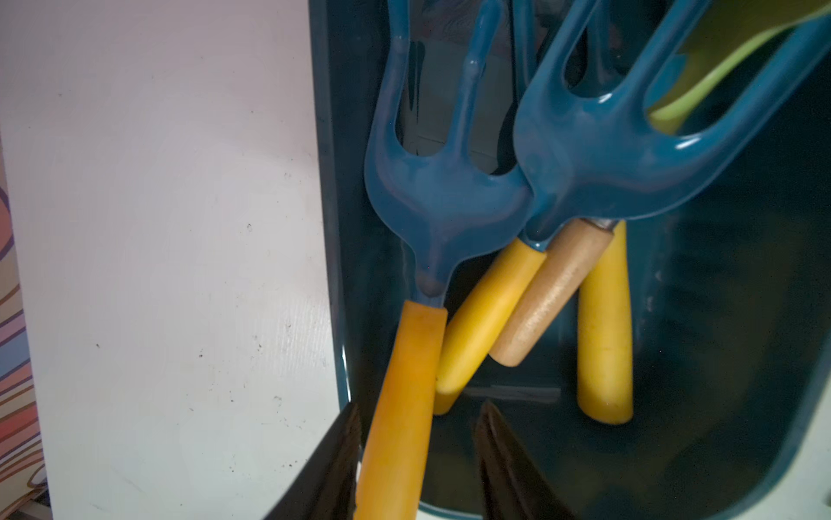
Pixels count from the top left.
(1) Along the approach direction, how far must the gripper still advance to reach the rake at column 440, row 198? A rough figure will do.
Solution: ~2 inches.
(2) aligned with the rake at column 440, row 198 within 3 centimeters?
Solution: No.
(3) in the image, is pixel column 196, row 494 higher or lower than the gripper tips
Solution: Lower.
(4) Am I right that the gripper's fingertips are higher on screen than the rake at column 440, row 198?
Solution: No.
